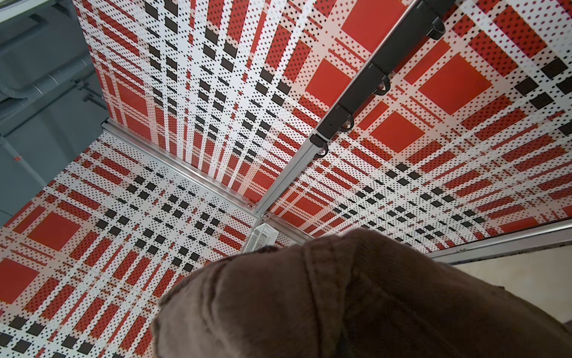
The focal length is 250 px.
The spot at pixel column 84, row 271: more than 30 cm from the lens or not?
Yes.
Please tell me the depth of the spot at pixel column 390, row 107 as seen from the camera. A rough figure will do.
40 cm.
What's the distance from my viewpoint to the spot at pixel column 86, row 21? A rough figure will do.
54 cm.
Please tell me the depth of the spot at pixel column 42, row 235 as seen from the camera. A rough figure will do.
67 cm.
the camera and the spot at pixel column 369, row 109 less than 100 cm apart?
Yes.
